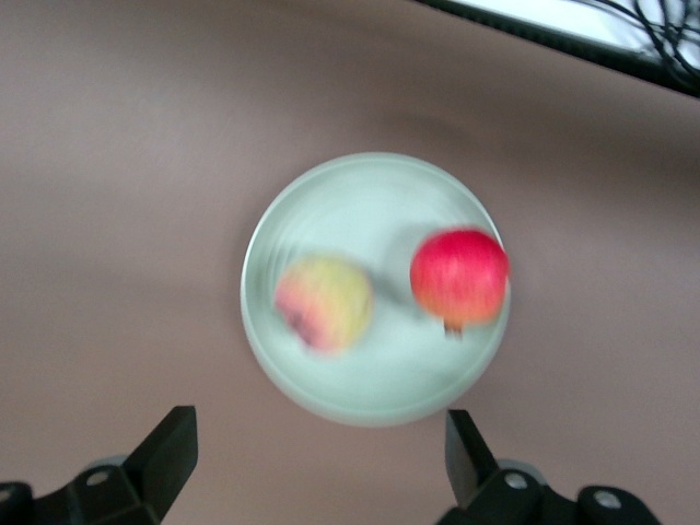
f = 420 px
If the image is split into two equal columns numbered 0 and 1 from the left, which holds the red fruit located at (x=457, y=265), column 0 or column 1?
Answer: column 1
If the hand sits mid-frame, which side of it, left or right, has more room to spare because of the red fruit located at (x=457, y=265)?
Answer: left
